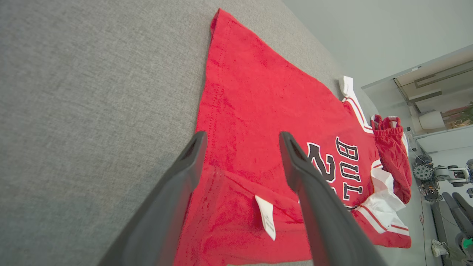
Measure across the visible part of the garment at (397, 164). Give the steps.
Actual size: about 18.9 cm
Edge pixels: (384, 118), (408, 201)
Apparent size = sqrt((408 - 384)^2 + (201 - 118)^2) = 86 px
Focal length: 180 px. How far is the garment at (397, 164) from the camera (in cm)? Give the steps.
Distance from the camera = focal length * actual size / apparent size = 180 * 18.9 / 86 = 39.6 cm
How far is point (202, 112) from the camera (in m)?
0.149
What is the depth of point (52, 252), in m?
0.094
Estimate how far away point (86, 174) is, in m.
0.106
